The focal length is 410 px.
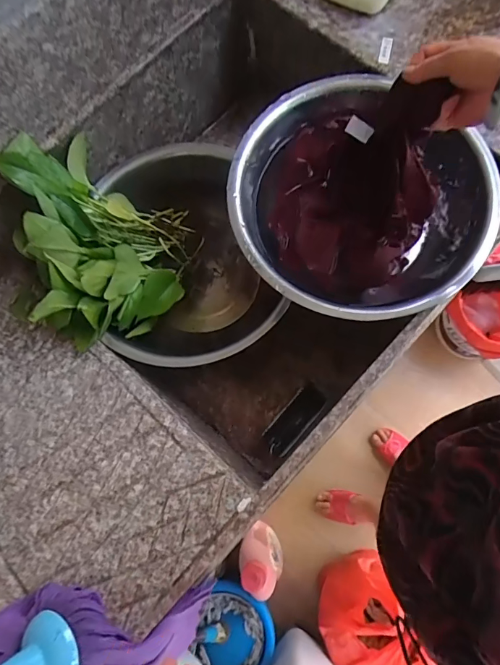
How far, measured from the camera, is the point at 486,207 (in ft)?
1.735

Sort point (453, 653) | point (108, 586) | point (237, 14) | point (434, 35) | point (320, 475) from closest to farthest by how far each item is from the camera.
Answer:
1. point (453, 653)
2. point (108, 586)
3. point (434, 35)
4. point (237, 14)
5. point (320, 475)

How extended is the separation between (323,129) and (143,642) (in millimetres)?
727

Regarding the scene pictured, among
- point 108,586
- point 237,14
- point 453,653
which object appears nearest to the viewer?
point 453,653

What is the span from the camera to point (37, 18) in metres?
0.557

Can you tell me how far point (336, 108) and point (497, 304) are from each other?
2.516 ft

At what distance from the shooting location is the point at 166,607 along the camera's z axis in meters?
0.472

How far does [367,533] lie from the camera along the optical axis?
115.5 cm

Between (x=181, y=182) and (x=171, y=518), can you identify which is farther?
(x=181, y=182)

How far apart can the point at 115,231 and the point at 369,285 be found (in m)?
0.403

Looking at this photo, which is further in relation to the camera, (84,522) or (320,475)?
(320,475)

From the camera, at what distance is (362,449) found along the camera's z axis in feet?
3.897

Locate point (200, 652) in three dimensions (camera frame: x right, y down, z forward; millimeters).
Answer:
(-116, 782, 979)

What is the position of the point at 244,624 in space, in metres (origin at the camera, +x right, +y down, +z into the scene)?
(-0.008, 0.722, 0.979)

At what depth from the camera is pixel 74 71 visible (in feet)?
2.059

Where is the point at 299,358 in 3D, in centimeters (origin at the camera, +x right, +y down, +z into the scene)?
(9.3, 5.0, 72.4)

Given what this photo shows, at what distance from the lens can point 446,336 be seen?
3.902 feet

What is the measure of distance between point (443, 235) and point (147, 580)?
0.594 metres

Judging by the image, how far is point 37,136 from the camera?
0.646 meters

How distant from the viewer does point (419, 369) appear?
1248 millimetres

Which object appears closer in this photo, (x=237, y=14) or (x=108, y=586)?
(x=108, y=586)

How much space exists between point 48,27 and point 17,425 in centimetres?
52.4

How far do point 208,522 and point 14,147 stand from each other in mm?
564
